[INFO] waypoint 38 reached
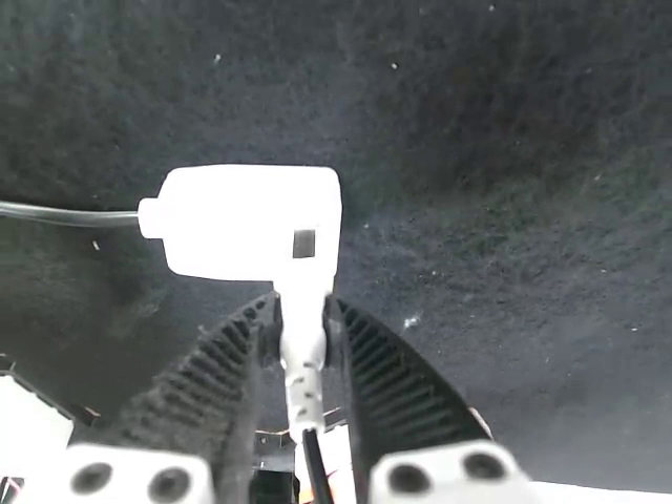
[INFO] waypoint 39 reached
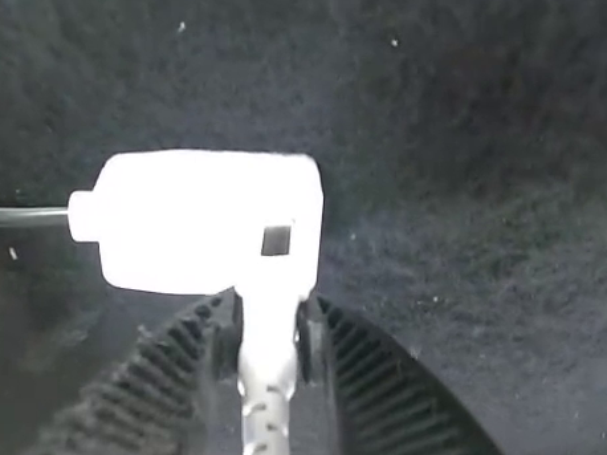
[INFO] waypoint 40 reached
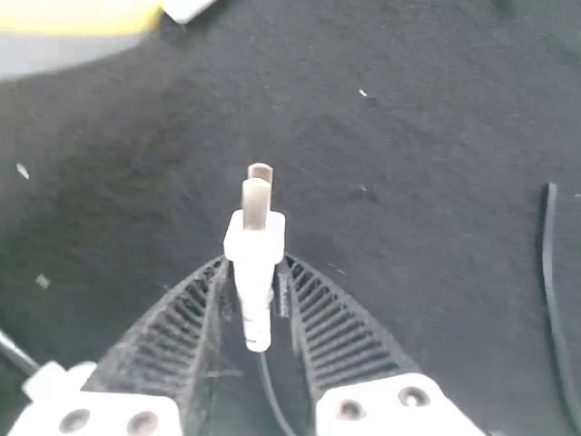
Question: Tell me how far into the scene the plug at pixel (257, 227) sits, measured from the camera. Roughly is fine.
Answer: 11 centimetres

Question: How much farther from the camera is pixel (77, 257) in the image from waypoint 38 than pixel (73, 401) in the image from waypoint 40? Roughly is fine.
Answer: 8 centimetres

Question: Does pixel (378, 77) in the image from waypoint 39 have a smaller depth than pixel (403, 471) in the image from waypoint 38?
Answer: no

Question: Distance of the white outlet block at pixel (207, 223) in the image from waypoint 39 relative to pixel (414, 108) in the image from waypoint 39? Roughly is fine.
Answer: 5 centimetres

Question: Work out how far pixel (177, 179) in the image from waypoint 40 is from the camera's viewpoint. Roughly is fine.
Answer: 16 centimetres

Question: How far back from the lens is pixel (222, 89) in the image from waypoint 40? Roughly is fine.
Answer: 17 centimetres

